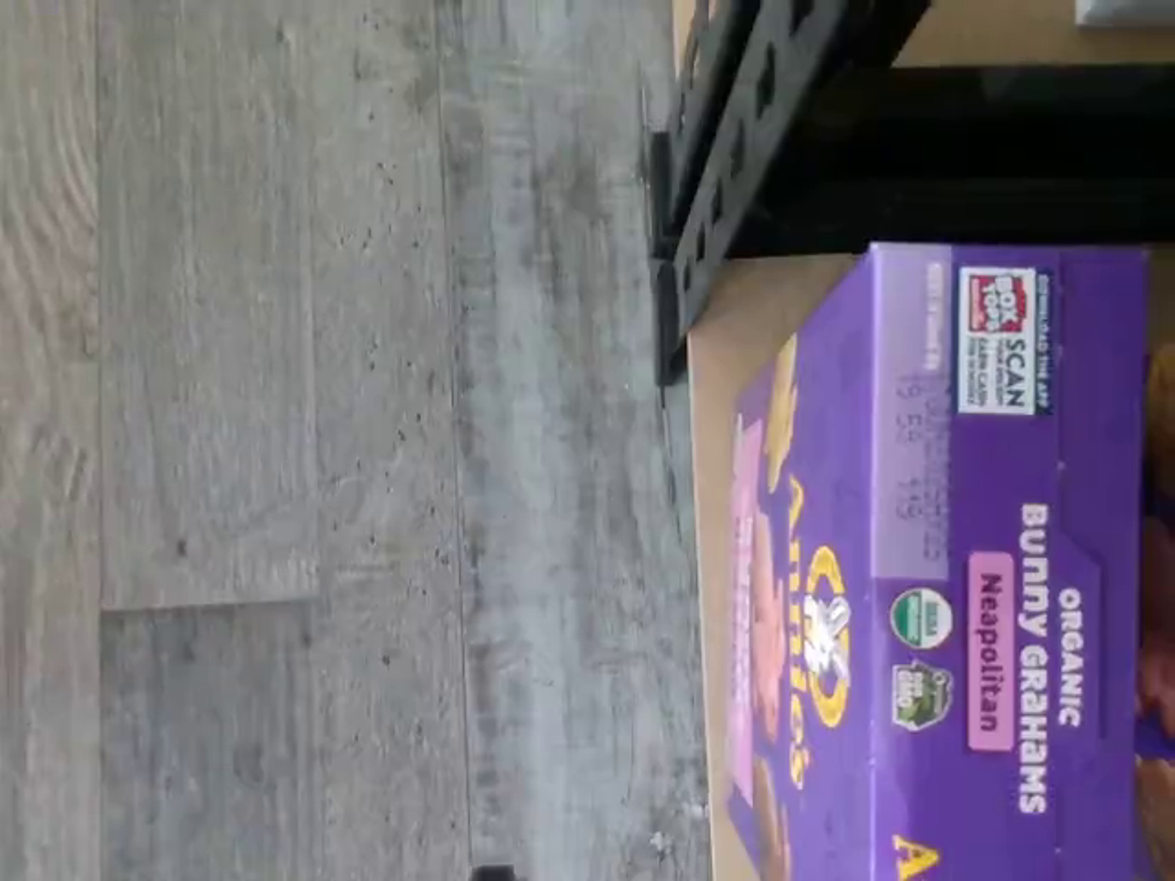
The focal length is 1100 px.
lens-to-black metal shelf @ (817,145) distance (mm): 317
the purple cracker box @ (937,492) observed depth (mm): 184
